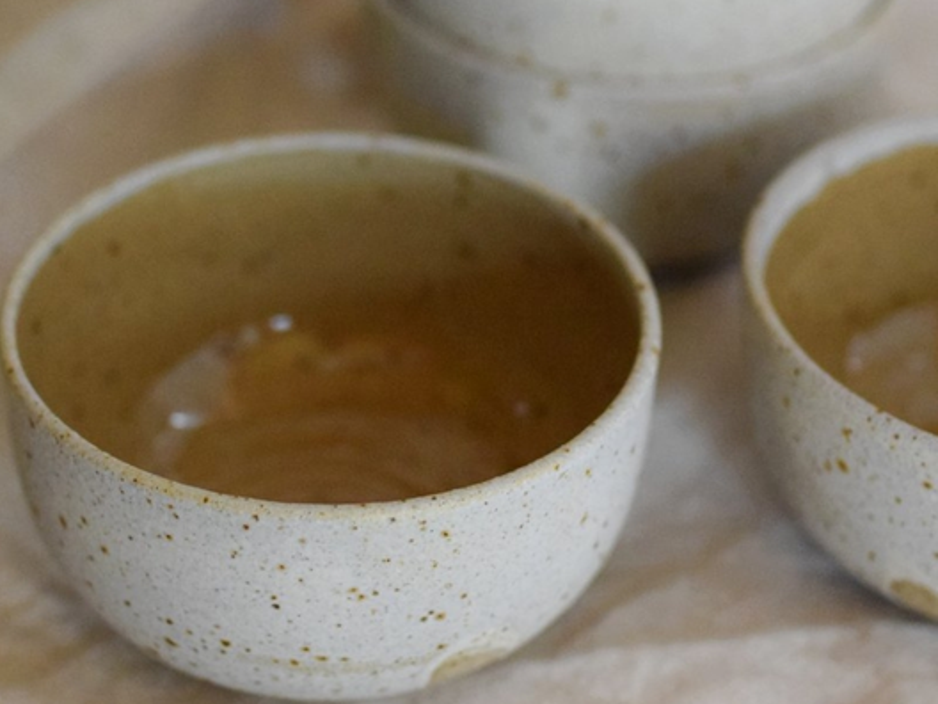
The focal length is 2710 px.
<question>Edge to edge, how wide is the speckled stoneware bowl at pixel (325, 552)? Answer in a sentence.</question>
<answer>The speckled stoneware bowl at pixel (325, 552) has a width of 12.1 centimeters.</answer>
<question>Can u tell how long the bowl rim at pixel (322, 143) is
Answer in a sentence.</question>
<answer>The true length of the bowl rim at pixel (322, 143), not its pixel size, is 12.9 centimeters.</answer>
<question>Which has the lower depth value, the speckled stoneware bowl at pixel (325, 552) or the bowl rim at pixel (322, 143)? Answer in a sentence.</question>
<answer>The nearer to the camera, of the speckled stoneware bowl at pixel (325, 552) and the bowl rim at pixel (322, 143), is the speckled stoneware bowl.</answer>
